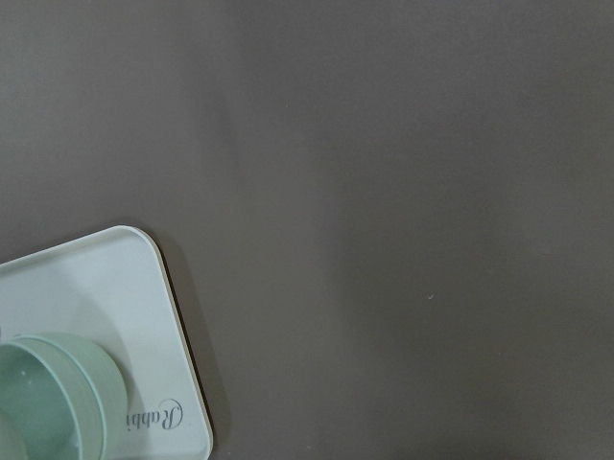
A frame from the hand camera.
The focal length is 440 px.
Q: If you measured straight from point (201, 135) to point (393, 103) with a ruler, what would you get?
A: The straight-line distance between point (201, 135) and point (393, 103) is 15.0 centimetres.
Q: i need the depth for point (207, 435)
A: The camera is separated from point (207, 435) by 36.8 centimetres.
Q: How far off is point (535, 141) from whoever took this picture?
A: The depth of point (535, 141) is 27.5 centimetres.
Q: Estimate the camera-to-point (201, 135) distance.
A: From where the picture was taken, point (201, 135) is about 34.8 centimetres away.
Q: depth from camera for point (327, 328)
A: Seen from the camera, point (327, 328) lies at a depth of 33.3 centimetres.
